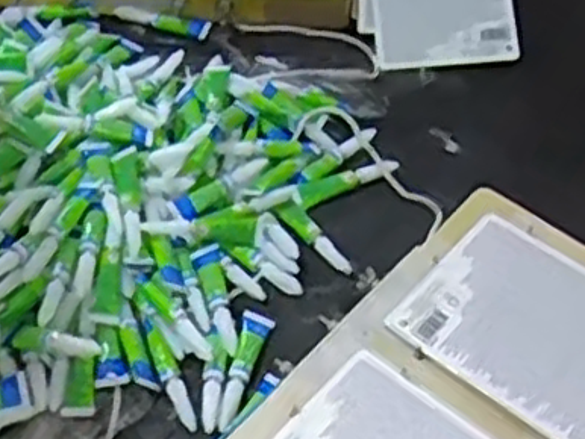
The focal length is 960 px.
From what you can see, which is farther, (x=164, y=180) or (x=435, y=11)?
(x=435, y=11)

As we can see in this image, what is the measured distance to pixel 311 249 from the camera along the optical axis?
0.66 meters

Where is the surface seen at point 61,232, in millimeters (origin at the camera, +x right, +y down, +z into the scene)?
(-150, 8, 625)

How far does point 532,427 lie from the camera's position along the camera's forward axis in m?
0.53

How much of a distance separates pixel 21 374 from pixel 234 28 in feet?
1.15

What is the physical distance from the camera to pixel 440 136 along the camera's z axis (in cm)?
72.7

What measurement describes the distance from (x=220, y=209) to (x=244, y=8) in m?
0.22

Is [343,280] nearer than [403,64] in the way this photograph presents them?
Yes

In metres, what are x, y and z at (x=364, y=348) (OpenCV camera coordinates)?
(0.043, 0.077, 0.570)

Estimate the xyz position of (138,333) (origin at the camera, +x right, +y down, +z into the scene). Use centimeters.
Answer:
(-9.7, 7.2, 60.9)

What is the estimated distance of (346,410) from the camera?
546 mm

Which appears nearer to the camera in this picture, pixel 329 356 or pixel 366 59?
pixel 329 356

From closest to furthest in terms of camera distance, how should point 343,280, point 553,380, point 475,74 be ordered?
point 553,380
point 343,280
point 475,74

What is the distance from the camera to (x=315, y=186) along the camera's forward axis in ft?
2.26

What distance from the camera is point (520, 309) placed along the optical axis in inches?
23.09

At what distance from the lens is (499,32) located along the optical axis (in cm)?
78.0

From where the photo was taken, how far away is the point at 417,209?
0.70m

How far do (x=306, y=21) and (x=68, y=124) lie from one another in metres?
0.23

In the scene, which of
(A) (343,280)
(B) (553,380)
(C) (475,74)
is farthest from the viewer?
(C) (475,74)

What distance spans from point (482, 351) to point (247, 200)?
7.87 inches

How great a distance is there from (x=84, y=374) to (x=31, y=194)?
0.422 ft

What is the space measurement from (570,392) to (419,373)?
0.09 meters

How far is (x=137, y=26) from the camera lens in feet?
2.67
